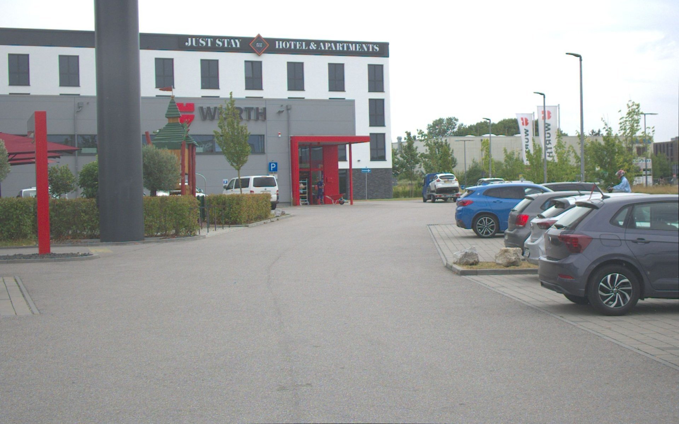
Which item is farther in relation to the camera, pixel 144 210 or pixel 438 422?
pixel 144 210

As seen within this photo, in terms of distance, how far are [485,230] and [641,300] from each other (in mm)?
19702

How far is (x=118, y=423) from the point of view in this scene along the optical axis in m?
8.07

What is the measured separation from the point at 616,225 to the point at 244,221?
99.3ft

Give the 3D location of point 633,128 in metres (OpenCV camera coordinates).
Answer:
(14.58, -3.87, 59.74)

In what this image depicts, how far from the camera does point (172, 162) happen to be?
42.0 meters

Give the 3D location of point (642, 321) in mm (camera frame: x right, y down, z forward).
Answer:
(3598, 1331, 14304)

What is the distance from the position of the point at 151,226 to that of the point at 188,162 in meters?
9.60

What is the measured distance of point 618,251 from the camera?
14.5 metres

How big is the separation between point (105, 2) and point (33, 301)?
17260 millimetres

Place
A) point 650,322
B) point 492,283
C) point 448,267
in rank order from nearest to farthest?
1. point 650,322
2. point 492,283
3. point 448,267

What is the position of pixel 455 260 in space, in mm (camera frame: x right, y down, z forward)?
(2508, 1110, 25651)

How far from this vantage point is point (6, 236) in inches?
1286

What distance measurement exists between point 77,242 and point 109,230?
10.0ft

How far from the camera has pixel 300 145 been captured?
7611cm

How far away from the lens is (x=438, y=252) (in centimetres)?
2810

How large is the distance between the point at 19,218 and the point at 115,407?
25.5 metres

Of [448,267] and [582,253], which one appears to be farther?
[448,267]

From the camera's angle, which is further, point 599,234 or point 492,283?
point 492,283

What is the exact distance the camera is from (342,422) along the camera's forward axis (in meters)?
8.16

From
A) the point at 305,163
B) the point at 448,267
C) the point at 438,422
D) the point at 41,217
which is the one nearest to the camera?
the point at 438,422

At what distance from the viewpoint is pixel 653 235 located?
1456cm

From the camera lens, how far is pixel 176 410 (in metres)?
8.52
